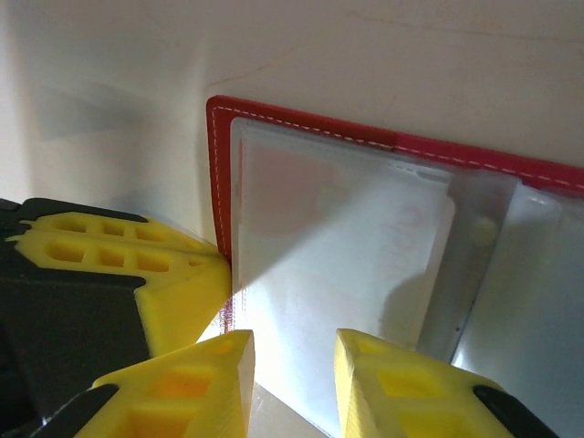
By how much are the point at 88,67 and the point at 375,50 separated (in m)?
0.133

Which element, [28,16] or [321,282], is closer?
[321,282]

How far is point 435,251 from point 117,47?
135 mm

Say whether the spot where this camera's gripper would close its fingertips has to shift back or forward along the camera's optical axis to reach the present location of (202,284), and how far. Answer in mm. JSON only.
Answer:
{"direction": "forward", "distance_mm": 20}

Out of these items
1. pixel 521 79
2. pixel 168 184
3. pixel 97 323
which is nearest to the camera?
pixel 521 79

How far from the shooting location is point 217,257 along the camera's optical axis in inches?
4.92

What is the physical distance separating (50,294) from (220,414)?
58 millimetres

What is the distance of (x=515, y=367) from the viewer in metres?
0.072

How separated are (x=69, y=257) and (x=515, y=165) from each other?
0.375ft

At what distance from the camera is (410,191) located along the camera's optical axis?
7.6 centimetres

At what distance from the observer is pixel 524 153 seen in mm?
67

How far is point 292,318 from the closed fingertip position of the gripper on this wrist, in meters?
0.018

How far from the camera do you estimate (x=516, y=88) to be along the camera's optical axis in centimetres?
6.4

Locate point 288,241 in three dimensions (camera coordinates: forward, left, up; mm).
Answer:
(102, 0, -6)

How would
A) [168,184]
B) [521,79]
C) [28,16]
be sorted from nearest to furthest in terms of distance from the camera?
[521,79]
[168,184]
[28,16]

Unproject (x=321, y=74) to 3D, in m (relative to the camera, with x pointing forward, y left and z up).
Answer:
(0.087, -0.008, 0.035)

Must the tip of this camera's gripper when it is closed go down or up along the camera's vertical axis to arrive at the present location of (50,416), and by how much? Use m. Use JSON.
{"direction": "down", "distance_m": 0.023}

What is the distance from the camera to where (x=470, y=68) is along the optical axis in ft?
0.222

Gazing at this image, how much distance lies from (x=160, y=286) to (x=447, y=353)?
0.075 m

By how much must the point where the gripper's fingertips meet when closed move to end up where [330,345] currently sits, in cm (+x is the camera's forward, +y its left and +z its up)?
(1.1, -1.1, -0.4)

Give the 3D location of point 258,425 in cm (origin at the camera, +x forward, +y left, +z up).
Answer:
(16.4, 1.5, -9.5)

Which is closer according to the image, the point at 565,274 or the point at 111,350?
the point at 565,274

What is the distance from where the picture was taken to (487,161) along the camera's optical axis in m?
0.070

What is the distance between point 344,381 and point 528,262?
0.149 ft

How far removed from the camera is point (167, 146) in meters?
0.136

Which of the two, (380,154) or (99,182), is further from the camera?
(99,182)

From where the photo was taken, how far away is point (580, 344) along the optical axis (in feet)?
0.213
